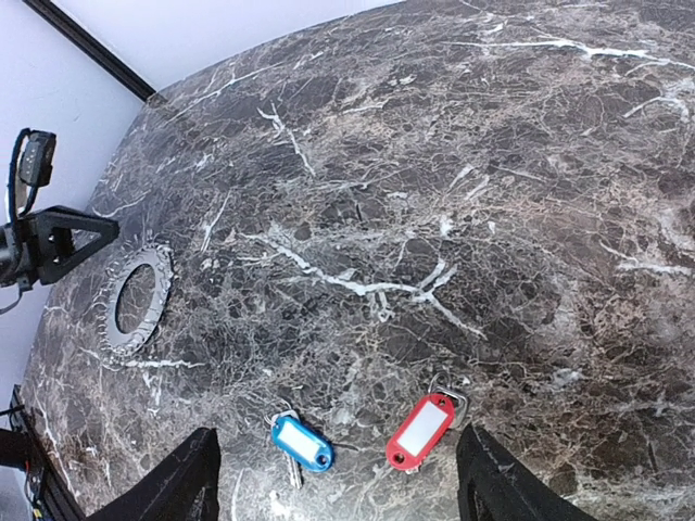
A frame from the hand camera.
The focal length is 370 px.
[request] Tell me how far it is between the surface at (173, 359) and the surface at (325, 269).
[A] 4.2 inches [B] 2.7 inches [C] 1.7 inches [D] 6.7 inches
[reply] [D] 6.7 inches
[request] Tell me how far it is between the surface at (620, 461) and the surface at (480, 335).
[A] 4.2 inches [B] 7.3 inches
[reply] [A] 4.2 inches
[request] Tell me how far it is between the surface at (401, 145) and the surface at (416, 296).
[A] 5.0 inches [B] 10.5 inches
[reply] [A] 5.0 inches
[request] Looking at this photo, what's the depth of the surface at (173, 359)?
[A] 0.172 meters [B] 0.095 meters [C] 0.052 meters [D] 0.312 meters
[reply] [D] 0.312 meters
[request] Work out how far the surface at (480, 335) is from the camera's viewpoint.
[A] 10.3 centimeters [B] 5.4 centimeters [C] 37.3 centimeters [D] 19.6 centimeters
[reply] [D] 19.6 centimeters
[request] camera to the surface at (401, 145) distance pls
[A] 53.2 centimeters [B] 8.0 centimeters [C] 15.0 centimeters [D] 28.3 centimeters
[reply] [D] 28.3 centimeters
